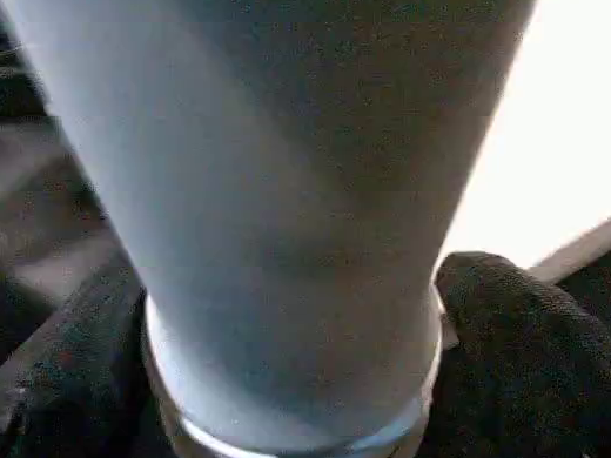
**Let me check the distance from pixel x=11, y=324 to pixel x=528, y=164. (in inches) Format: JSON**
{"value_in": 7.2}

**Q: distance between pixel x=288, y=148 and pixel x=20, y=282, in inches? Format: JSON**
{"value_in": 6.1}

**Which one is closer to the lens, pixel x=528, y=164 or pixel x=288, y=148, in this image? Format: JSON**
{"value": "pixel x=288, y=148"}

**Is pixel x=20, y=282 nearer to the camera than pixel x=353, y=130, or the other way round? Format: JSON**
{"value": "pixel x=353, y=130"}

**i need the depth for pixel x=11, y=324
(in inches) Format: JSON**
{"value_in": 5.8}

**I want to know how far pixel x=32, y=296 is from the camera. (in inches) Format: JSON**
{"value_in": 6.0}

